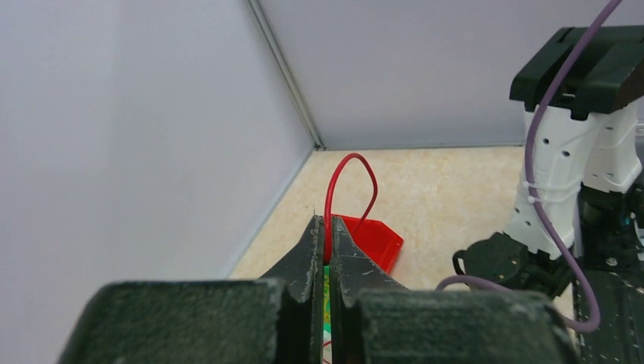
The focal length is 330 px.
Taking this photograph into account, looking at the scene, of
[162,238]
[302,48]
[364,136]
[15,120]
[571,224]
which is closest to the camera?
[571,224]

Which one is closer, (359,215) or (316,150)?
(359,215)

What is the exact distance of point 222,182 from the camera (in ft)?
2.770

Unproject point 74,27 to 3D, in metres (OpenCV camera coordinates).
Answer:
(-0.438, -0.267, 0.561)

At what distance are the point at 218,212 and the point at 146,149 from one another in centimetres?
23.8

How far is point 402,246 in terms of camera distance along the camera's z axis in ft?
2.322

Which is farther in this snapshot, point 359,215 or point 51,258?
point 359,215

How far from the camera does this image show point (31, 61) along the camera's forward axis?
515 mm

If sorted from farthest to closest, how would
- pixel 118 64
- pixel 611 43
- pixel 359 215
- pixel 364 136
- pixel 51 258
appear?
pixel 364 136 → pixel 359 215 → pixel 118 64 → pixel 51 258 → pixel 611 43

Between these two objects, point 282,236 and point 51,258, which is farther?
point 282,236

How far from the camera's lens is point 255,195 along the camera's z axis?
0.945 metres

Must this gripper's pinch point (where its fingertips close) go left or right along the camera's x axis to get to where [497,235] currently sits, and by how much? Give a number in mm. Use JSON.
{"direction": "right", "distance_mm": 195}

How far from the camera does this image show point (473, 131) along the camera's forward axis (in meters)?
0.906

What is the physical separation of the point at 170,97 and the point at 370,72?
51.6 cm

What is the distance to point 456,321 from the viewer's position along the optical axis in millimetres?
31

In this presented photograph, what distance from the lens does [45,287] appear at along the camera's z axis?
1.771 feet

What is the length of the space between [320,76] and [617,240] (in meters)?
0.794

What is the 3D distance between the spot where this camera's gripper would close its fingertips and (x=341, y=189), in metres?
0.776

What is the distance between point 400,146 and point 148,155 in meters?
0.667

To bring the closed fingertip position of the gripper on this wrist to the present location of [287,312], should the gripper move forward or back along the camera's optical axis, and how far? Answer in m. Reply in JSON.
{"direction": "back", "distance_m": 0.108}

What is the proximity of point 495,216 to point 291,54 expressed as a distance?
2.328ft

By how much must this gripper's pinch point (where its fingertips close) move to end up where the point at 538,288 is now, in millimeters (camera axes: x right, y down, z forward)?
(248, 106, 232)

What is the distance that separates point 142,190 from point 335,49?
605 mm

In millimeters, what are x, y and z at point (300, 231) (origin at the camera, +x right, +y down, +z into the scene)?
(-70, 129, 854)

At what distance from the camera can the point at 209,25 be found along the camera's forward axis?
792 millimetres

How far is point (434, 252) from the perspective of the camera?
0.668 metres

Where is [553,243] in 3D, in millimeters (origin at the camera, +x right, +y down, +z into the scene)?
(256, 69, 368)
